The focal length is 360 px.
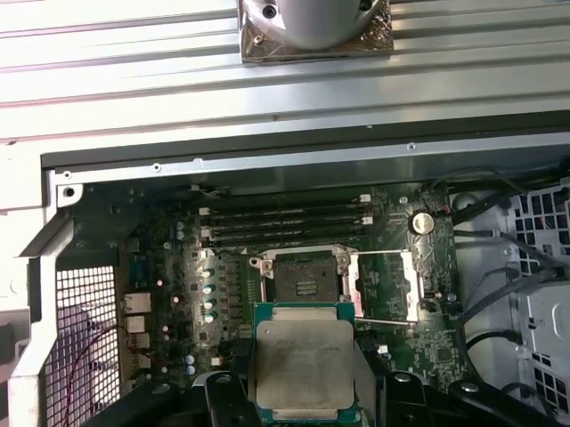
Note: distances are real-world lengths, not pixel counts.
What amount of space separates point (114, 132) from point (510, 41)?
427 mm

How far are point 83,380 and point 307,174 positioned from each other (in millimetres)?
217

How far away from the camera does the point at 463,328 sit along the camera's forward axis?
315 mm

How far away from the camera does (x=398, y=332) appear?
32.7 centimetres

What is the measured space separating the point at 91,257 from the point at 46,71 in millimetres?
241

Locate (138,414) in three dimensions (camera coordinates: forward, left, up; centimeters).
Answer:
(9.2, 3.8, -5.2)

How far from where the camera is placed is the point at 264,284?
329 mm

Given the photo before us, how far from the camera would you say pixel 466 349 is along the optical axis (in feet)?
1.044

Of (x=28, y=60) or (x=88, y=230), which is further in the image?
(x=28, y=60)

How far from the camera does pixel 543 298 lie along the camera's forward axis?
246 millimetres

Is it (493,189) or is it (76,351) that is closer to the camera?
(76,351)

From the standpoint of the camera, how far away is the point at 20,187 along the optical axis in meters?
0.192

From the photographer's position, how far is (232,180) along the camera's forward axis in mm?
291

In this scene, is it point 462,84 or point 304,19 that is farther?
point 462,84

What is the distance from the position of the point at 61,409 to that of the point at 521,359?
38.6 cm

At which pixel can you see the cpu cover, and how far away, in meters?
(414, 284), 0.329 meters

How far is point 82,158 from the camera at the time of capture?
0.633ft

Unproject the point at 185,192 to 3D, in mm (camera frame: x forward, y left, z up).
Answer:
(307, 84, 22)
